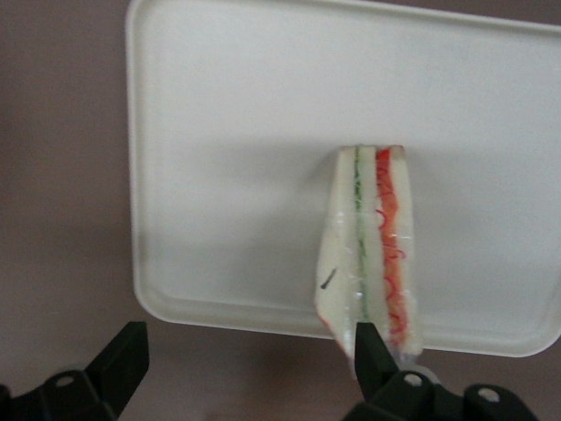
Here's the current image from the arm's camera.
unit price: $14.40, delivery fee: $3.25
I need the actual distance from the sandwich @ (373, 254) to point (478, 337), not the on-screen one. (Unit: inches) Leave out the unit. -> 7.2
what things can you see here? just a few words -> wrapped sandwich, white tray, black gripper jaws, brownish surface
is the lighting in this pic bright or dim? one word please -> dim
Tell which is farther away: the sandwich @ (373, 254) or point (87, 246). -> point (87, 246)
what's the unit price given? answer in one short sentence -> the unit price is $14.40.
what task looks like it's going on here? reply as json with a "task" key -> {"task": "picking up or placing a wrapped sandwich at a tray"}
